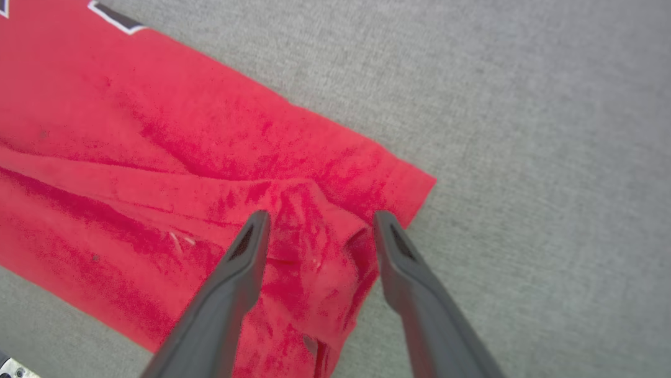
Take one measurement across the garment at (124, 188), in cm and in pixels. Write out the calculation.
True size ≈ 13.4 cm
Opposite edges: (67, 301), (195, 50)
Size in the image = √((195 - 67)² + (301 - 50)²) = 282 px
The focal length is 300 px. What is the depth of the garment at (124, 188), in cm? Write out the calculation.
Distance = focal length · true size / size in the image = 300 · 13.4 / 282 = 14.3 cm
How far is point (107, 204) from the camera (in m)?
0.14
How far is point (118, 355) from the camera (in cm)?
14.0
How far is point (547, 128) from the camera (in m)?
0.13
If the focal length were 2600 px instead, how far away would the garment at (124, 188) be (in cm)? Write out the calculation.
Distance = focal length · true size / size in the image = 2600 · 13.4 / 282 = 123.5 cm
